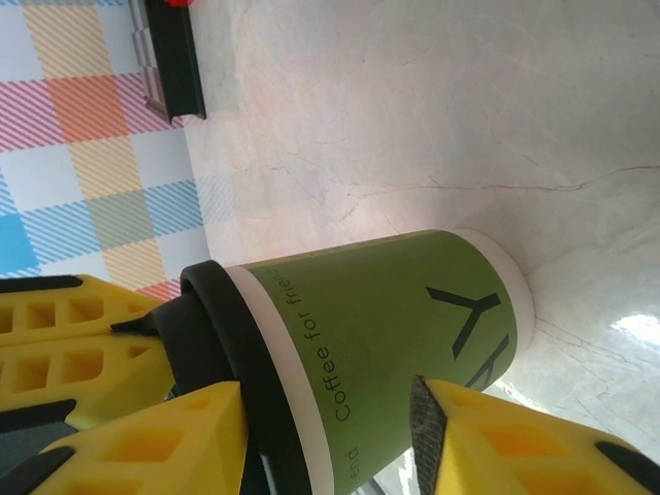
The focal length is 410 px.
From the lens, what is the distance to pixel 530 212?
5.47 inches

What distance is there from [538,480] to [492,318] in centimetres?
8.3

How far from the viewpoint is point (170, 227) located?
708mm

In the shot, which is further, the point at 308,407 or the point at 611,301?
the point at 611,301

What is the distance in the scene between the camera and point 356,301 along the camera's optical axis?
116 mm

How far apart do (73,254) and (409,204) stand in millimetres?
628

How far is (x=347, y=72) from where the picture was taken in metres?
0.210

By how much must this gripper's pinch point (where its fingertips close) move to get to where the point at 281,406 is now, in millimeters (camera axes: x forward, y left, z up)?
(1, 12, -2)

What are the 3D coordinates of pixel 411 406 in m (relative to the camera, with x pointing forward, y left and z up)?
(0.093, -0.020, -0.036)

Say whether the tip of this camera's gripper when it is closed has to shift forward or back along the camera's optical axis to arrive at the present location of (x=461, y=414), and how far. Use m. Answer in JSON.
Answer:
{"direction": "back", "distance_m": 0.021}

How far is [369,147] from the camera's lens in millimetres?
211

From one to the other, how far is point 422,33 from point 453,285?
3.97 inches

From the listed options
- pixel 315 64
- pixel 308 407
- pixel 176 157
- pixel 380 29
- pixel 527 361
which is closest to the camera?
pixel 308 407

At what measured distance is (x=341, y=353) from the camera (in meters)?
0.105

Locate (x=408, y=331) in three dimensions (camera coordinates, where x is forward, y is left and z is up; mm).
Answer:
(118, -24, -24)

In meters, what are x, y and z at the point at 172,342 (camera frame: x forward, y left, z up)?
(0.104, 0.039, -0.024)

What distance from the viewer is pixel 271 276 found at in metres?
0.114

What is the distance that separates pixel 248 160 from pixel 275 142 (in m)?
0.077

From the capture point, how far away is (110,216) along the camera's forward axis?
0.652 metres

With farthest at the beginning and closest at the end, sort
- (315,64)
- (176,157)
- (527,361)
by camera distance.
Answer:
(176,157), (315,64), (527,361)

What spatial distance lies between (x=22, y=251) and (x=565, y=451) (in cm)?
73.3

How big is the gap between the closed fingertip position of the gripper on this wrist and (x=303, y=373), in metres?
0.010

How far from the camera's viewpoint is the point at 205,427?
0.069 meters

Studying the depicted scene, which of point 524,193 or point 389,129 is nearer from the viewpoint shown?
point 524,193

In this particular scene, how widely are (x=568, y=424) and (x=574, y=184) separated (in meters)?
0.082

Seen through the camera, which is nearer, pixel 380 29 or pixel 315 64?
pixel 380 29

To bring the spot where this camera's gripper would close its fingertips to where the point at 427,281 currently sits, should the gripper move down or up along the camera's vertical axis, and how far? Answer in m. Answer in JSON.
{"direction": "up", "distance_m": 0.025}
